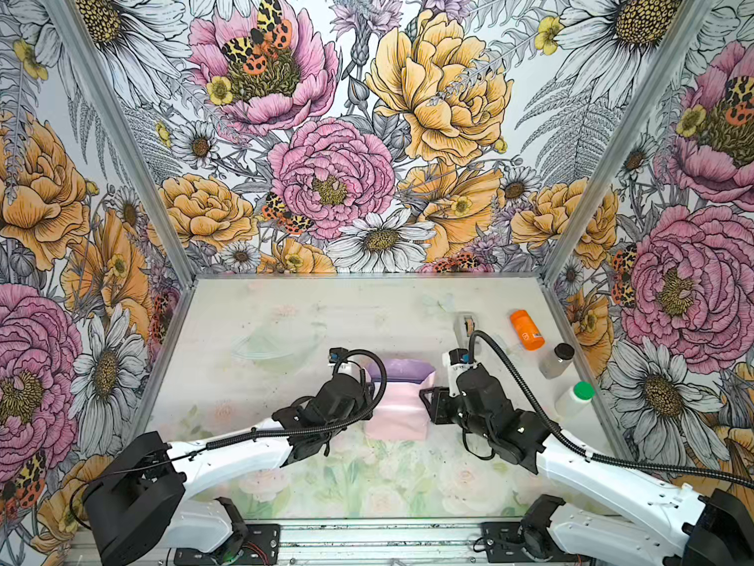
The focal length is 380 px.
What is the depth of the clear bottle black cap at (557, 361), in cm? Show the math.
Endpoints: (542, 376), (572, 346)
Physical span: about 10.8 cm
Span in pixels = sqrt((572 - 542)^2 + (376 - 346)^2) = 42 px
Depth = focal length * physical span / span in pixels = 380 * 10.8 / 42 = 97.7 cm
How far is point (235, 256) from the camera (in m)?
1.232
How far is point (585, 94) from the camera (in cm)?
87.3
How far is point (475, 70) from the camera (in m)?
0.842
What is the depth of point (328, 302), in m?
1.189
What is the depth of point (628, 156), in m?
0.937
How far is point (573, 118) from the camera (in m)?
0.916
